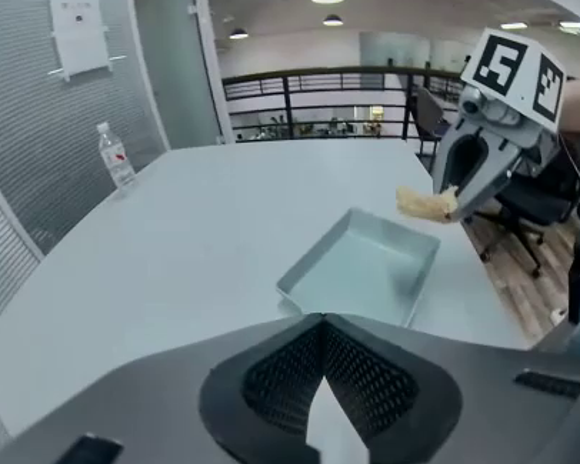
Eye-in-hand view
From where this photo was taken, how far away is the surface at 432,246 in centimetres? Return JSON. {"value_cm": 27.6}
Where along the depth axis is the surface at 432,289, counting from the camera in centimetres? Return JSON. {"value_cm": 24.8}
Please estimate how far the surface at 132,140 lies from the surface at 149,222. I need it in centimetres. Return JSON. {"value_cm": 102.6}
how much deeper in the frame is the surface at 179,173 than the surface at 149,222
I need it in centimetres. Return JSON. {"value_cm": 17.1}
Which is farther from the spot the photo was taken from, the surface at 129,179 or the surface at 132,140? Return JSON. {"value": "surface at 132,140"}
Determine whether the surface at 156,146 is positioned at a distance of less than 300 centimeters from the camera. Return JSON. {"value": true}
